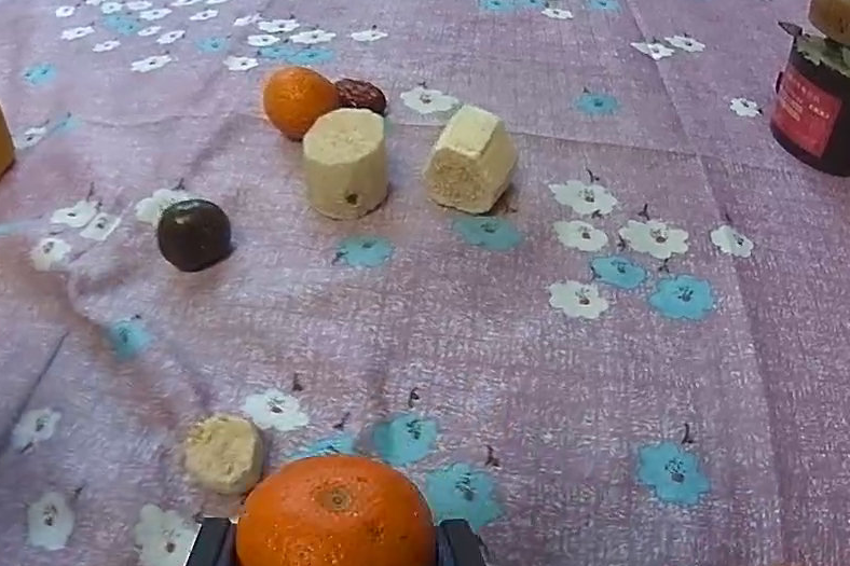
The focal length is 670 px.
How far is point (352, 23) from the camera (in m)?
0.379
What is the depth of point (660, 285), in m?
0.218
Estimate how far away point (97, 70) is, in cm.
38.4
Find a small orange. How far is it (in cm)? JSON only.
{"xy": [334, 539], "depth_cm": 10.3}
